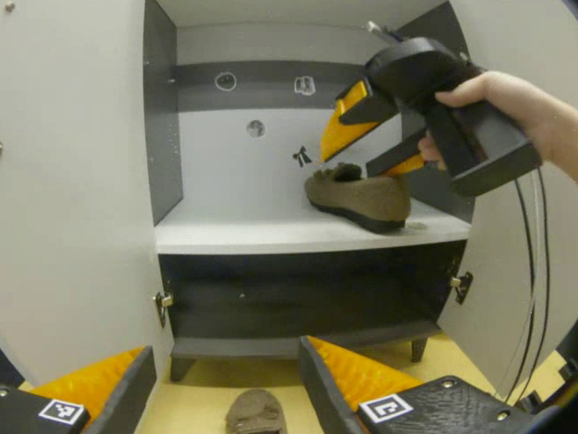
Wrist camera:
The range from the camera to the spot at (x=168, y=68) is 0.422 m.
Out of the spot at (x=446, y=98) and the spot at (x=265, y=76), the one further from the camera is the spot at (x=265, y=76).
Between the spot at (x=138, y=82) and the spot at (x=353, y=34), the greater distance from the camera belongs to the spot at (x=353, y=34).
The picture puts the spot at (x=77, y=109) at a depth of 0.151 m.
